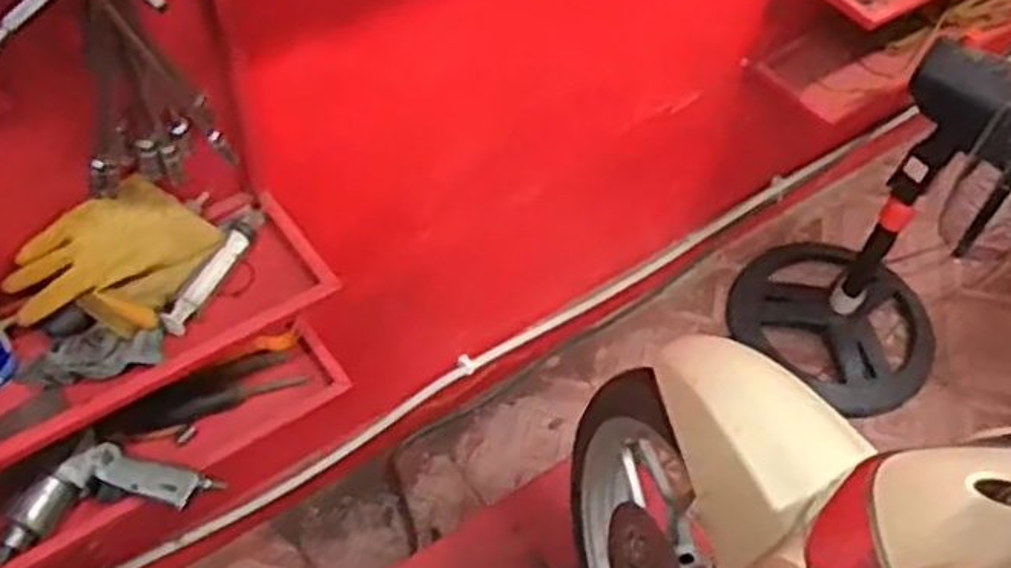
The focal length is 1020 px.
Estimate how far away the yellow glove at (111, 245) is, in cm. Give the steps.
Opposite edges: (143, 178), (27, 328)
True span ≈ 18.6 cm
Apparent span = √((143 - 27)² + (328 - 178)²) = 190 px
Depth = focal length × true span / apparent span = 1020 × 18.6 / 190 = 99.9 cm
